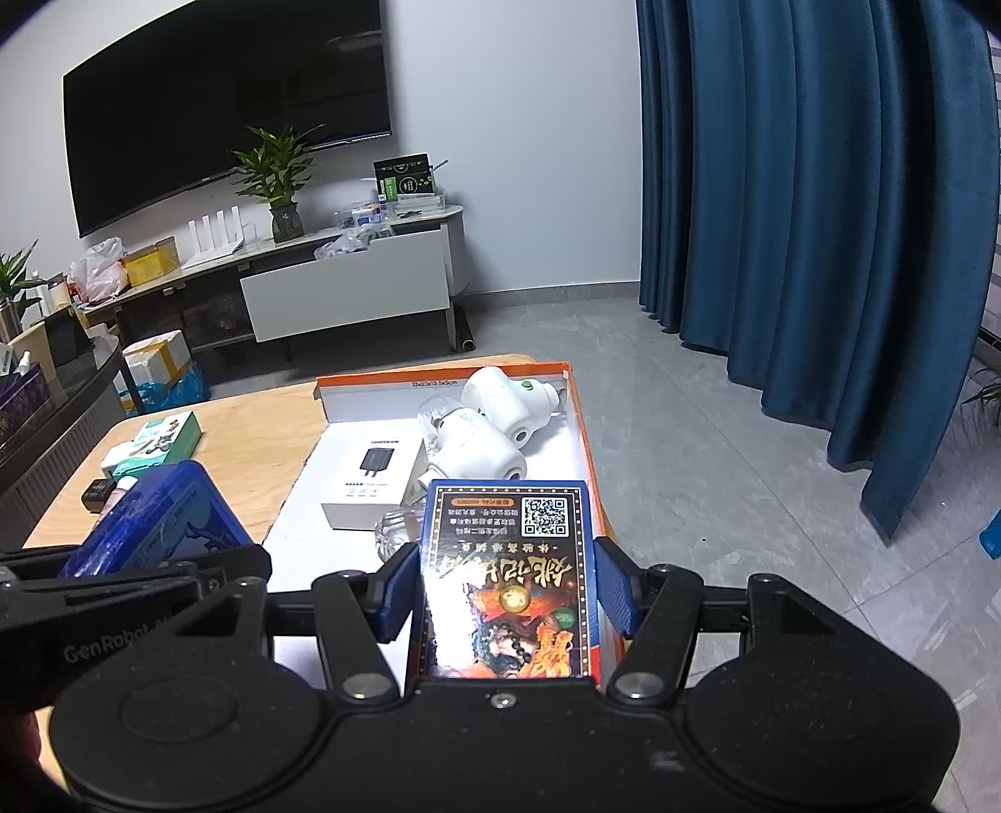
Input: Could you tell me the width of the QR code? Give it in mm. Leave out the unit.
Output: 14
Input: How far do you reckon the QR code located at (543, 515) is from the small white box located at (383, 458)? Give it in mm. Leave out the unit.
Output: 204
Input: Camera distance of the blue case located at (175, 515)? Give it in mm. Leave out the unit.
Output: 130
